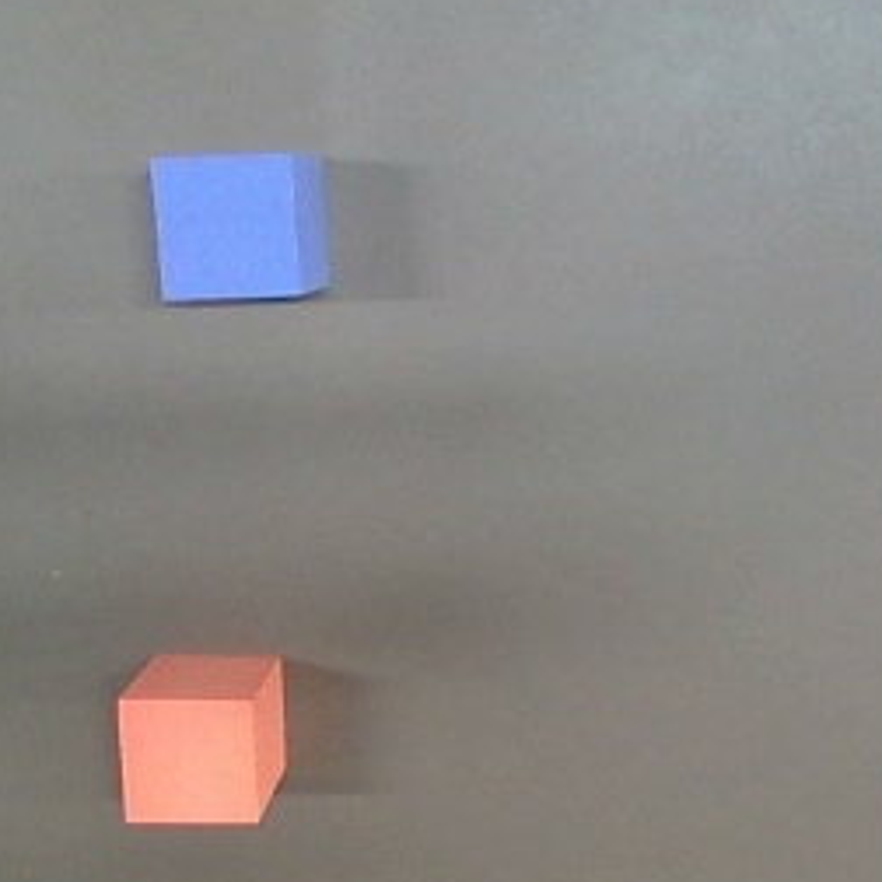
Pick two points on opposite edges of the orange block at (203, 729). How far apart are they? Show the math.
True span ≈ 7.9 cm
Edge pixels: (203, 656), (203, 824)
Span in pixels = 824 - 656 = 168 px
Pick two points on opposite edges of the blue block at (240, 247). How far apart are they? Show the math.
True span ≈ 6.0 cm
Edge pixels: (237, 156), (243, 299)
Span in pixels = sqrt((243 - 237)^2 + (299 - 156)^2) = 143 px
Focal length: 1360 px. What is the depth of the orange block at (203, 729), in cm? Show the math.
Distance = focal length * true span / span in pixels = 1360 * 7.9 / 168 = 64.0 cm
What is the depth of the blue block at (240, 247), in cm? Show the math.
Distance = focal length * true span / span in pixels = 1360 * 6.0 / 143 = 57.1 cm
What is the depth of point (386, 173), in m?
0.623
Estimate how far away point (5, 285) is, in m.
0.634
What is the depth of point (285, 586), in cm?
66.2
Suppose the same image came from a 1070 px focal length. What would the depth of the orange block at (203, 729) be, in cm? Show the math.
Distance = focal length * true span / span in pixels = 1070 * 7.9 / 168 = 50.3 cm
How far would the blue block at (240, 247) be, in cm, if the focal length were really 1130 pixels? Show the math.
Distance = focal length * true span / span in pixels = 1130 * 6.0 / 143 = 47.4 cm
